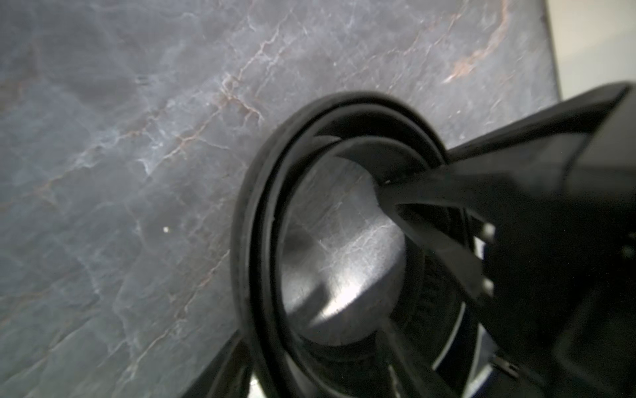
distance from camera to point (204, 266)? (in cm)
9.2 centimeters or so.

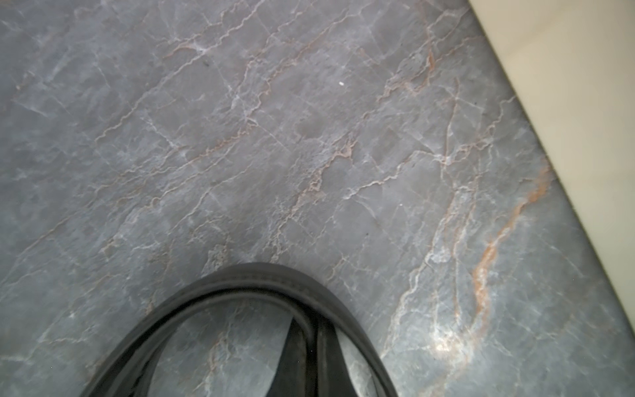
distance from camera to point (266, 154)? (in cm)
9.5 centimeters or so.

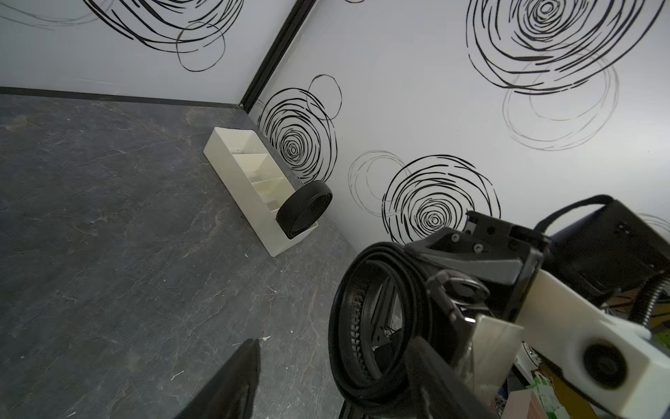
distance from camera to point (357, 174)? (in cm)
74.6 centimeters or so.

